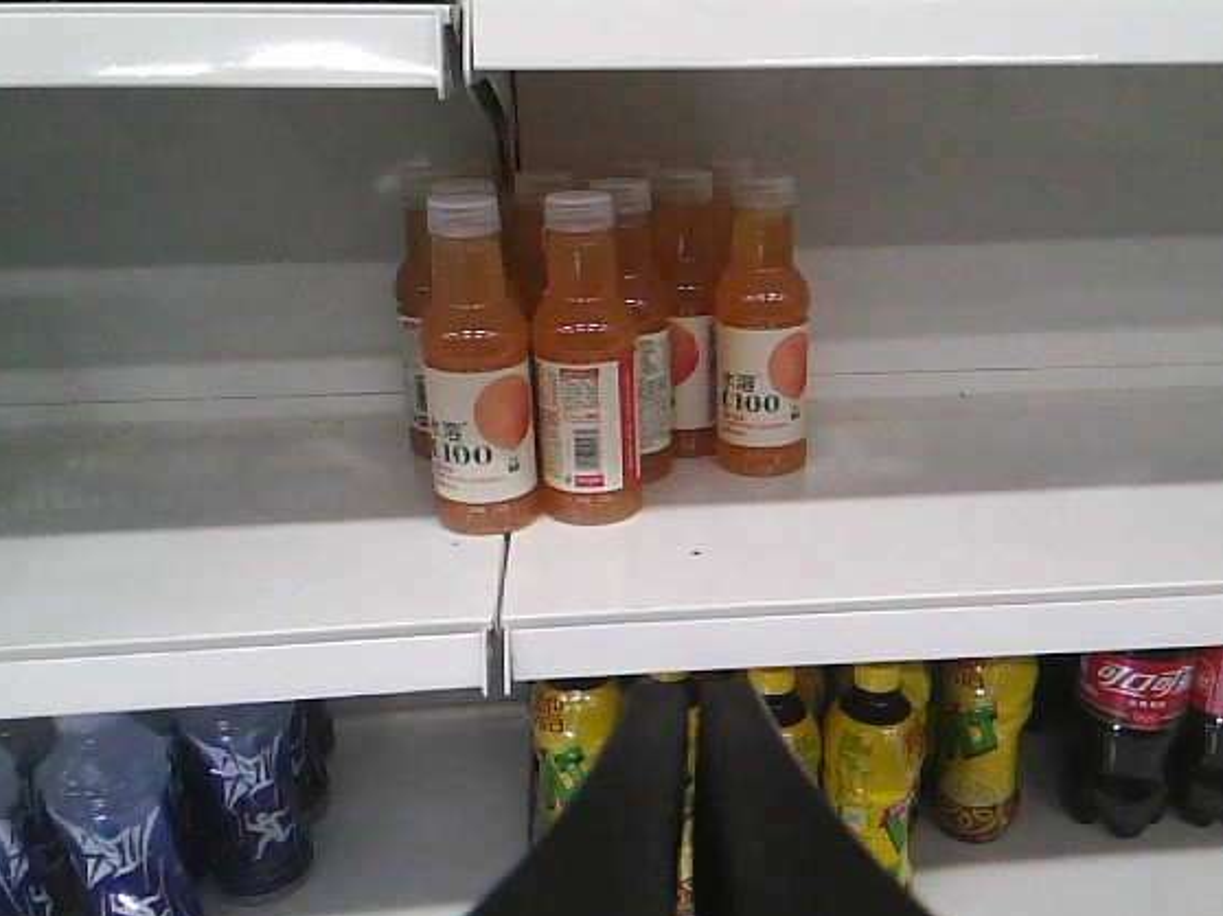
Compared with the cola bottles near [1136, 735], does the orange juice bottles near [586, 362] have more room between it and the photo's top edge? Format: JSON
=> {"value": "no"}
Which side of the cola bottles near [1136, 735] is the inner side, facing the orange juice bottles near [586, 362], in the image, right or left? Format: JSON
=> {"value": "left"}
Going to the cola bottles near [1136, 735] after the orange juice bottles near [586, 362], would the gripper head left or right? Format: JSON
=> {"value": "right"}
